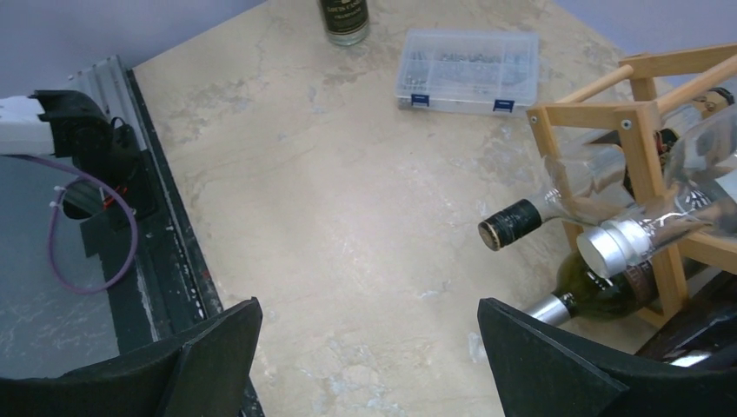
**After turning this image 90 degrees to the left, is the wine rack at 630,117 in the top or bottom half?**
top

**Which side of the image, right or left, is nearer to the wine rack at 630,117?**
right

